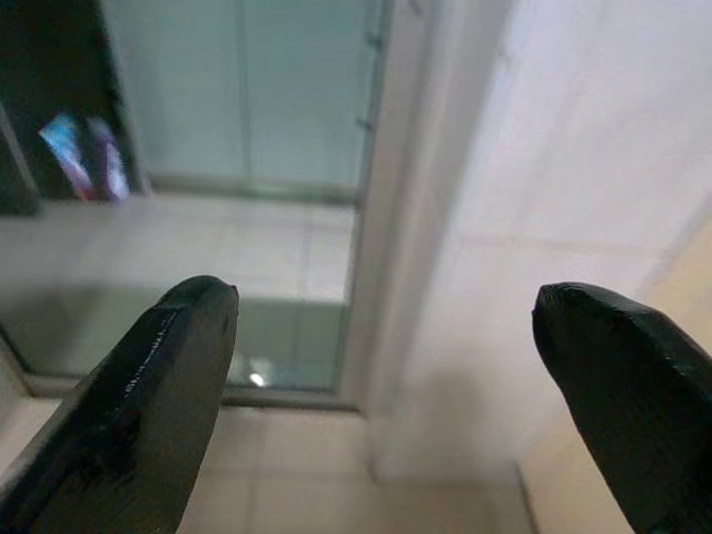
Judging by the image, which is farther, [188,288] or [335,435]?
[335,435]

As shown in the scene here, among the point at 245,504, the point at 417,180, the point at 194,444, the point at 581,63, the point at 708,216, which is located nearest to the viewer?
the point at 194,444

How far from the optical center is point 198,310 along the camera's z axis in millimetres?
80

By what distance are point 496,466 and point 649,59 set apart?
0.705 metres

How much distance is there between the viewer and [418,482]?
2.789 feet

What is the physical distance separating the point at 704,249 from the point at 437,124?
290 millimetres

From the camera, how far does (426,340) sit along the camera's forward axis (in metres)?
0.571

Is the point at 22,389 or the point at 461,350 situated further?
the point at 22,389

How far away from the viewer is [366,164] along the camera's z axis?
0.578m

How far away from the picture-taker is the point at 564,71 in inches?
13.96

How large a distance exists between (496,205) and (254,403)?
713 mm

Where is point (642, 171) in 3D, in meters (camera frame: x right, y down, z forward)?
(0.265, -0.084, 0.411)

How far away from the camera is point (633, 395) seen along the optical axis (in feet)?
0.234

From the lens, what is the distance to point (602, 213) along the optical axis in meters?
0.439

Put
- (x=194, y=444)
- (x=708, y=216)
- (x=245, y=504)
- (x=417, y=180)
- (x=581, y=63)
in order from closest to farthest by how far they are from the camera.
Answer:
1. (x=194, y=444)
2. (x=581, y=63)
3. (x=708, y=216)
4. (x=417, y=180)
5. (x=245, y=504)

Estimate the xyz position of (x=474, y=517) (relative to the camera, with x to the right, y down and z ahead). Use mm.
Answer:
(217, 465, 814)

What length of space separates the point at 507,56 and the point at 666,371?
339 mm

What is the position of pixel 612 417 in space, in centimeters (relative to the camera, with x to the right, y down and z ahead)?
(4.4, 2.7, 7.7)

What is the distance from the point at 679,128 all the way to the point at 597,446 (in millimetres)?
412

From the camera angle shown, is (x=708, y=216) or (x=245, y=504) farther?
(x=245, y=504)

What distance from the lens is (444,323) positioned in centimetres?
54.7

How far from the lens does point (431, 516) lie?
812 mm

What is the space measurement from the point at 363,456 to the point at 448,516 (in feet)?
0.613
